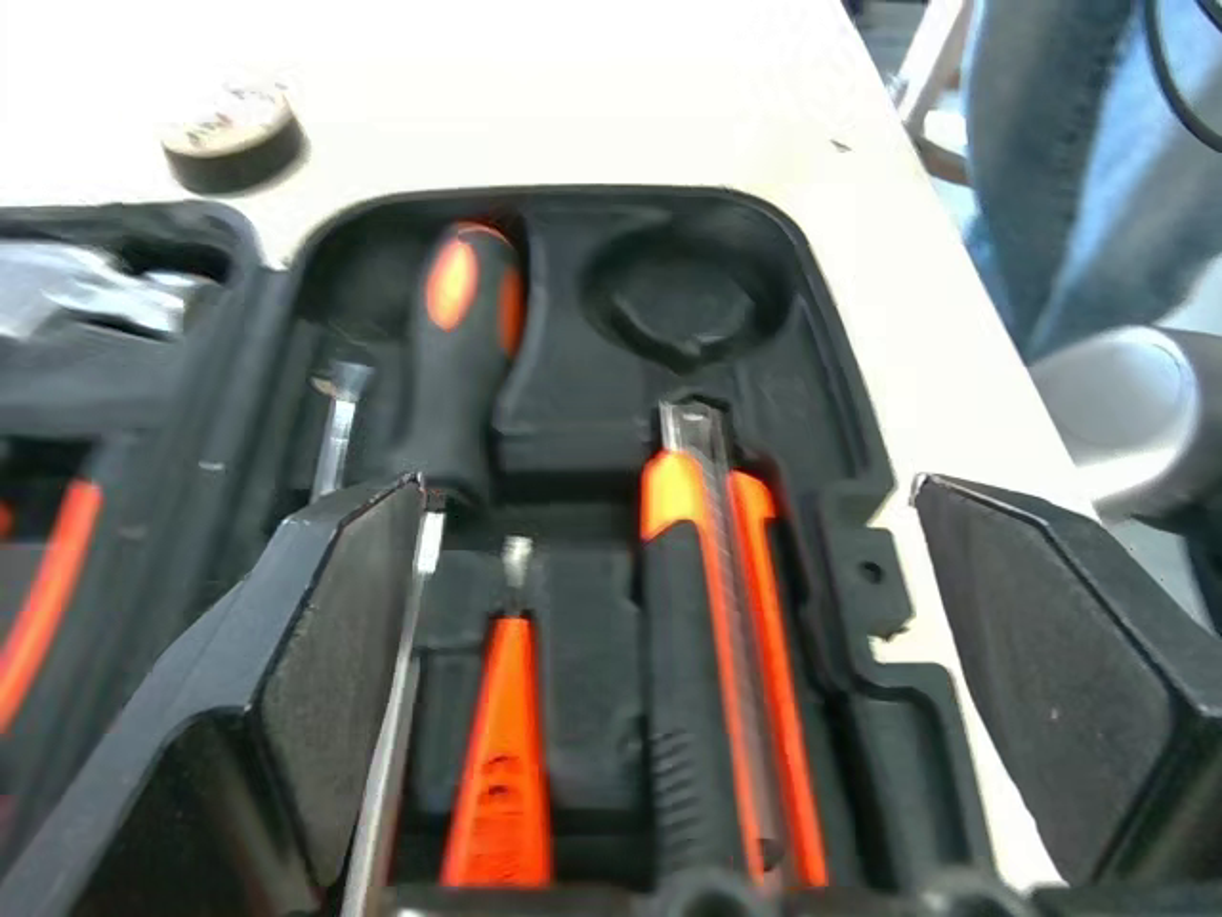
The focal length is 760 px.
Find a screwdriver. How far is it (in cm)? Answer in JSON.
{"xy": [722, 707], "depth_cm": 13.0}
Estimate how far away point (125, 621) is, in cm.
14.1
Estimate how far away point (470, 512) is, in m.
0.165
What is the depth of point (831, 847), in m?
0.127
